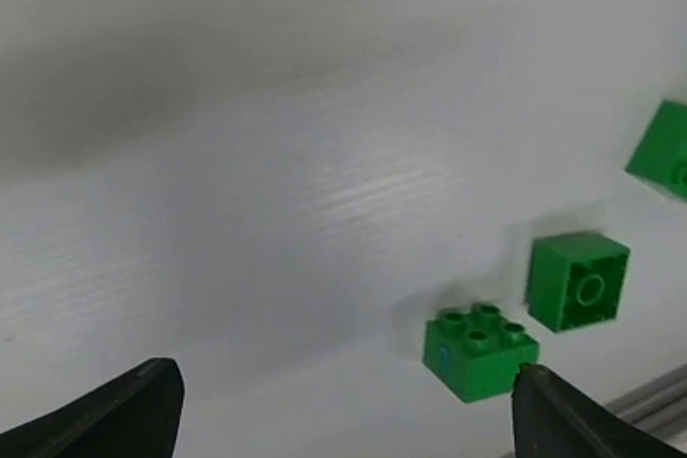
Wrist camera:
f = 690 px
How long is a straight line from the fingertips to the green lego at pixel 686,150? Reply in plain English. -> The green lego at pixel 686,150 is located 7.5 in from the end effector's fingertips.
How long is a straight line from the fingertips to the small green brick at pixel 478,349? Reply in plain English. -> The small green brick at pixel 478,349 is located 4.4 in from the end effector's fingertips.
